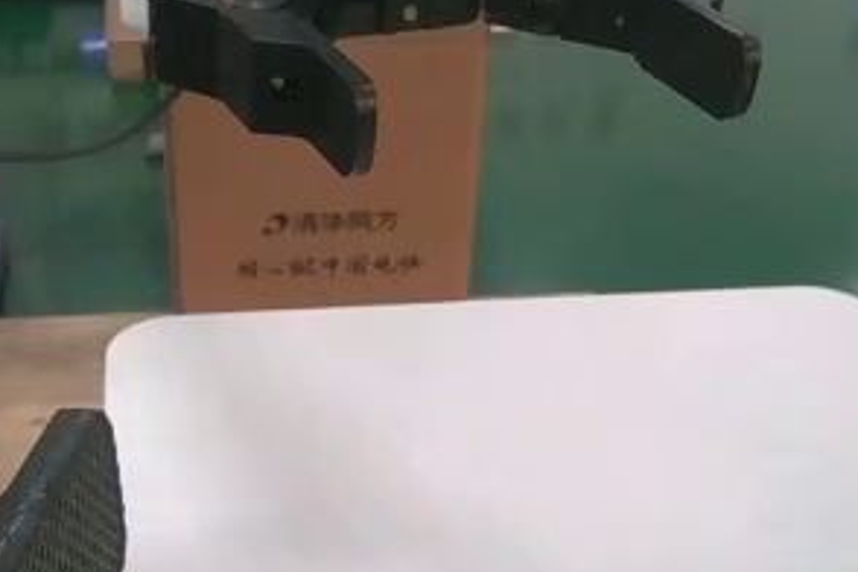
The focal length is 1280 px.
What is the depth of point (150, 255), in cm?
278.8
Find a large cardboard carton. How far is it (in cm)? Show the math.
Location: (293, 234)
Opposite edges: (170, 176), (479, 161)
Size in the image = sqrt((479 - 170)**2 + (176 - 161)**2) = 309 px
Physical size ~ 43.0 cm
Depth = focal length * physical size / size in the image = 1280 * 43.0 / 309 = 178.1 cm
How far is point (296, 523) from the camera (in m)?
0.766
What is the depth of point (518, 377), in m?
0.896
